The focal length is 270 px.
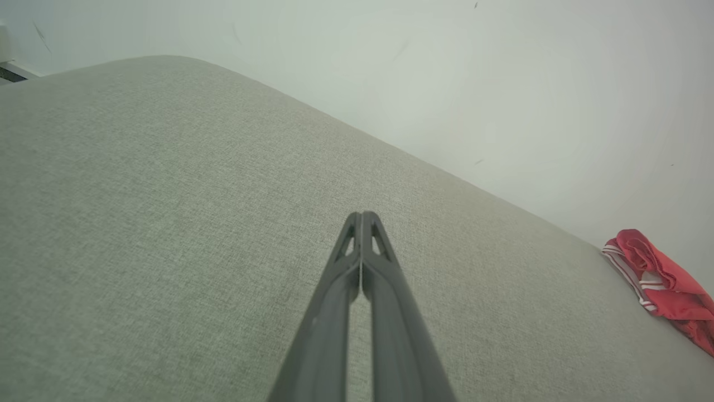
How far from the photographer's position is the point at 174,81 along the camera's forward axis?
32.1cm

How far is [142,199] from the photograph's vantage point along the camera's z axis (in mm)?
183

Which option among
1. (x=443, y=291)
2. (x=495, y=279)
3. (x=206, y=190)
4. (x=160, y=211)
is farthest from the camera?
(x=495, y=279)

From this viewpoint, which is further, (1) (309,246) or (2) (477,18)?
(2) (477,18)

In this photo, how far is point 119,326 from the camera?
134 millimetres

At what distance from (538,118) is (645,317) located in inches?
16.02

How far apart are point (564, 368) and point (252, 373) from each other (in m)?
0.256

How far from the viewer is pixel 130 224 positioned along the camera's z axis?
169 millimetres

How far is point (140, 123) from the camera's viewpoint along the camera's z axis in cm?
23.9

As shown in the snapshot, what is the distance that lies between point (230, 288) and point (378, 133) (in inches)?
20.68

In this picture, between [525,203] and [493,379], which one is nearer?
[493,379]

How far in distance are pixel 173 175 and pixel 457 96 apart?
1.780 ft

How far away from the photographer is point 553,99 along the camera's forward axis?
0.541m

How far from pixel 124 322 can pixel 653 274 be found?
0.660 m

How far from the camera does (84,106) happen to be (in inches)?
9.07

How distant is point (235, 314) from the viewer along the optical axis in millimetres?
159

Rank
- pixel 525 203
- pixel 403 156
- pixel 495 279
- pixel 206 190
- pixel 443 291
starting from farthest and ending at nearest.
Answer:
pixel 525 203
pixel 403 156
pixel 495 279
pixel 443 291
pixel 206 190

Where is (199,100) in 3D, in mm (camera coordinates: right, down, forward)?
(-185, -131, 307)

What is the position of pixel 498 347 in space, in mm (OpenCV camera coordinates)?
(113, 110, 215)

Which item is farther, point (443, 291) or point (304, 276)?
point (443, 291)

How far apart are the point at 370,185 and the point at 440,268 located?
0.117 metres

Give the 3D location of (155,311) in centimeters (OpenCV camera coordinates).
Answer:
(-11.3, 5.5, 14.4)

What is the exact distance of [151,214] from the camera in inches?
7.03
